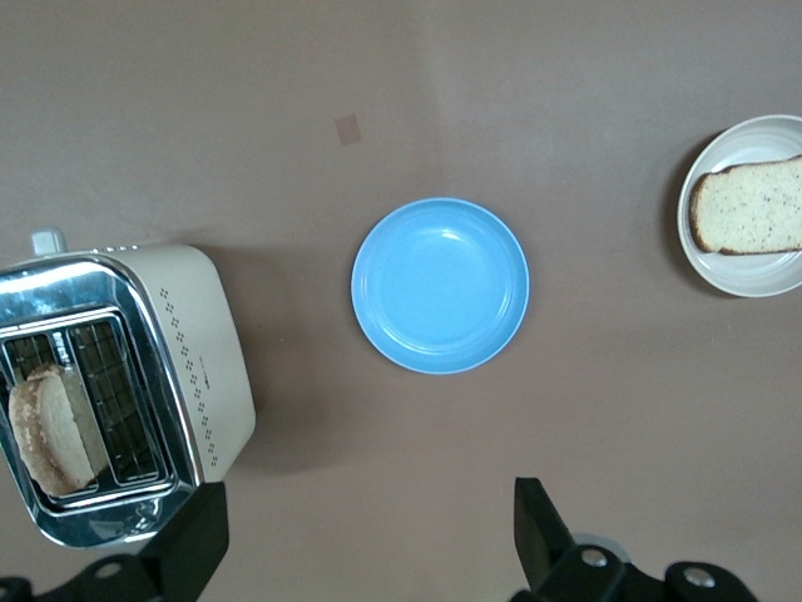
Q1. From the fingertips, how would one move along the gripper's axes to arrive at the toaster at (134, 319)?
A1. Head 205 mm to the left, 33 mm up and 222 mm forward.

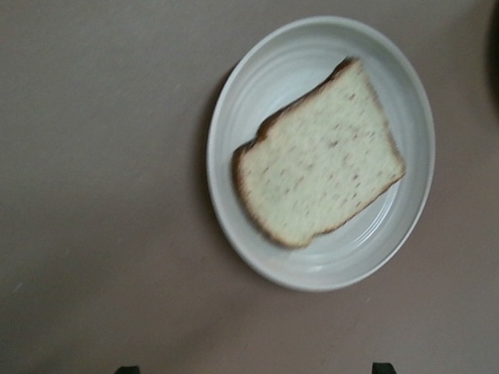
Q2. From the fingertips, how would one move along the gripper's axes to arrive at the slice at (322, 158)?
A2. Head 39 mm to the right, 101 mm up and 143 mm forward.

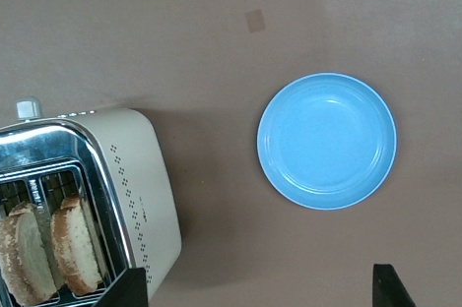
Q3. From the fingertips, how would one move along the gripper's axes to arrive at the toaster at (100, 155)?
A3. Head 185 mm to the left, 15 mm up and 235 mm forward.

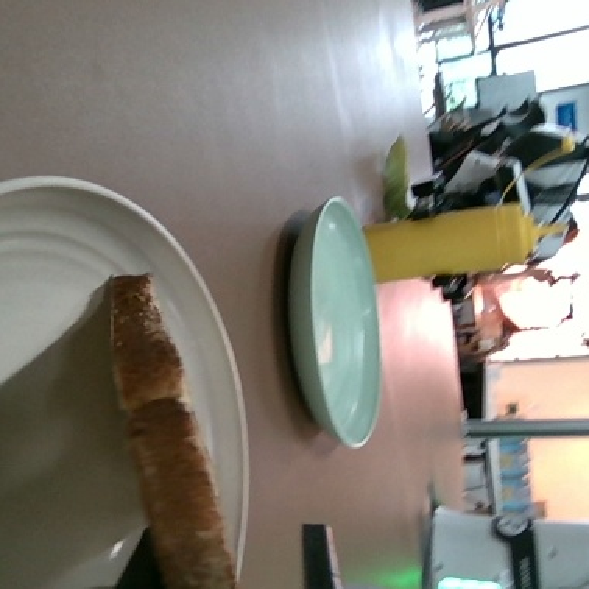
Q4. From the fingertips, how would one move along the gripper's axes to arrive at the slice at (164, 432)?
A4. Head 15 mm to the left, 42 mm up and 26 mm back.

